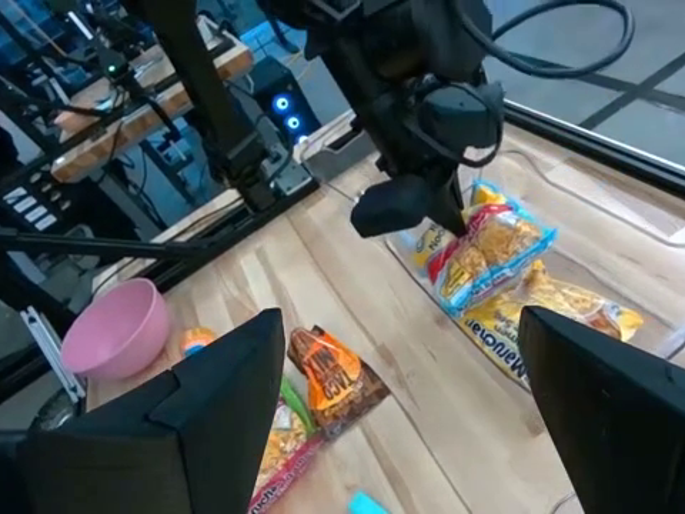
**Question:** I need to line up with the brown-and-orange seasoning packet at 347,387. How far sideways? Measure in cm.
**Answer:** 3 cm left.

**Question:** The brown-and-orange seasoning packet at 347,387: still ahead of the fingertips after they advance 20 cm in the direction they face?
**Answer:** Yes.

